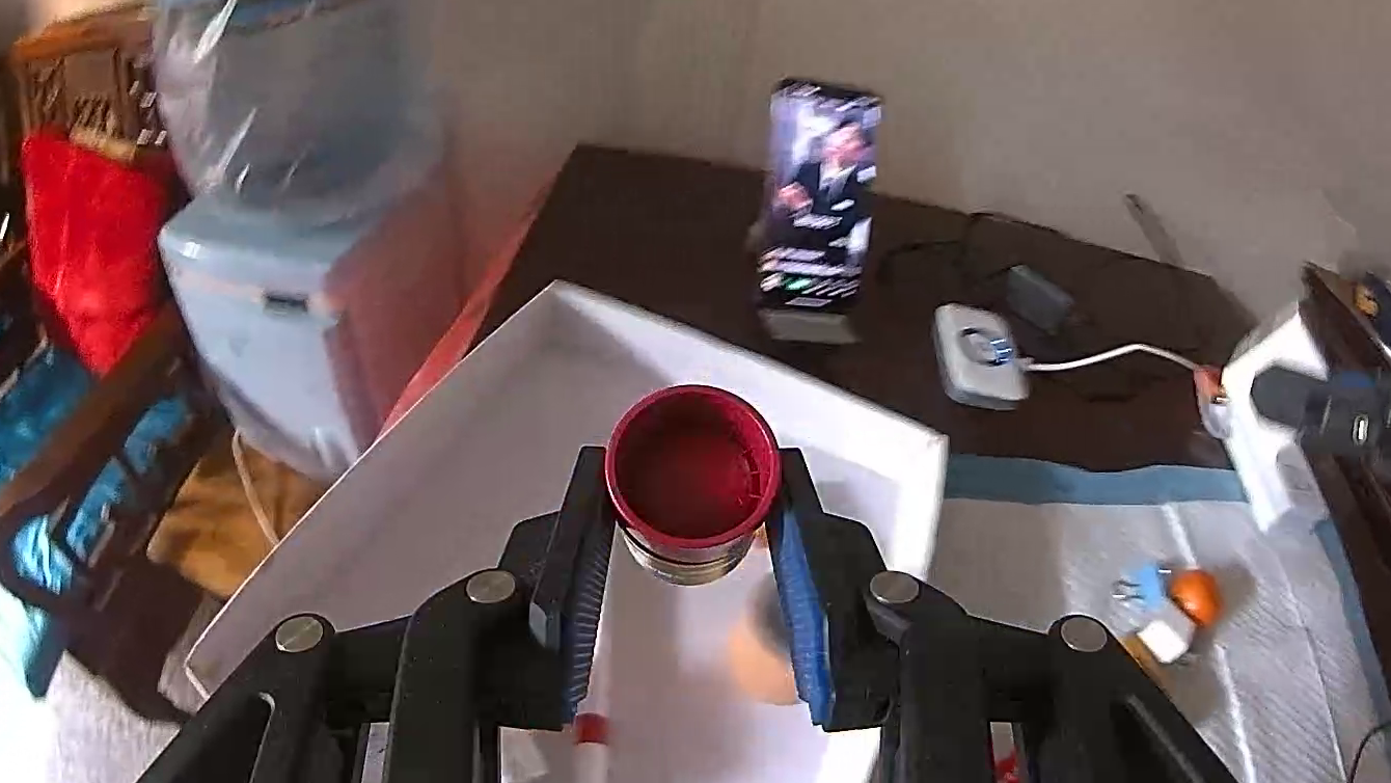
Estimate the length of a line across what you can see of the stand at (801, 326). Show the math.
Actual size ≈ 6.6 cm
Edges: (762, 323), (853, 331)
Size in pixels = √((853 - 762)² + (331 - 323)²) = 91 px
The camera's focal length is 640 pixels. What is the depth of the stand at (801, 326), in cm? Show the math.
Distance from the camera = focal length · actual size / size in pixels = 640 · 6.6 / 91 = 46.4 cm
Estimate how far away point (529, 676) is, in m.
0.068
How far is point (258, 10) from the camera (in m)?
0.382
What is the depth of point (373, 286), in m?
0.580
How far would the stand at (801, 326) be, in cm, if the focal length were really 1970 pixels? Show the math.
Distance from the camera = focal length · actual size / size in pixels = 1970 · 6.6 / 91 = 142.9 cm
